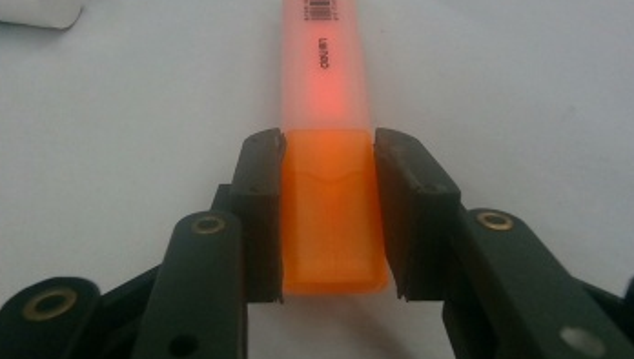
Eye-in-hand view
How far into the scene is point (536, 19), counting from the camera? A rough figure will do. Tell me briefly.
Close to 16 centimetres.
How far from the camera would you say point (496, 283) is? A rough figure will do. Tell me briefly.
Roughly 6 centimetres from the viewpoint.
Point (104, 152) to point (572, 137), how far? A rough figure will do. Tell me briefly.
Close to 16 centimetres.
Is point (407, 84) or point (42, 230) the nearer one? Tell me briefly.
Point (42, 230).
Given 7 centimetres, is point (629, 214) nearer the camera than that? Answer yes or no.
no
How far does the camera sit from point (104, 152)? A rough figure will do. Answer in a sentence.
The camera is 13 centimetres from point (104, 152).
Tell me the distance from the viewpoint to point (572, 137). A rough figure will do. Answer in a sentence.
The camera is 13 centimetres from point (572, 137).
